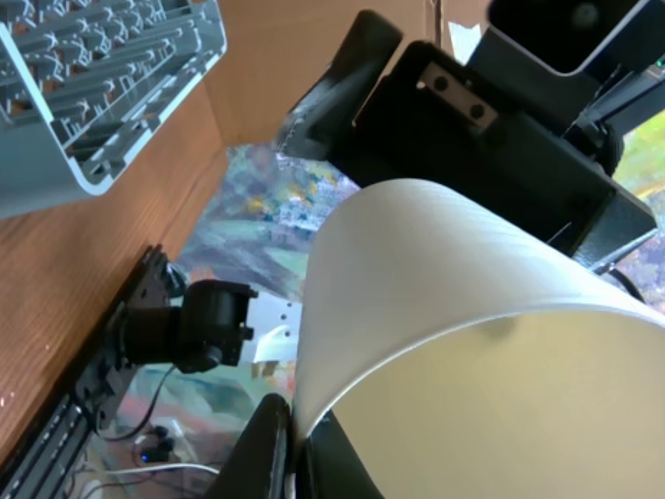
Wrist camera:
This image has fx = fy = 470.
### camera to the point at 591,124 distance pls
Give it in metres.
~0.248 metres

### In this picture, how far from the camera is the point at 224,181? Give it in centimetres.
~99.0 centimetres

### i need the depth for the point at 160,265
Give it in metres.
~0.604 metres

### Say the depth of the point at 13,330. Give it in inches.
~14.9 inches

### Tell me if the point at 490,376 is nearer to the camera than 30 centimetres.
Yep

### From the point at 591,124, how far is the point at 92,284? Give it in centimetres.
~47.3 centimetres

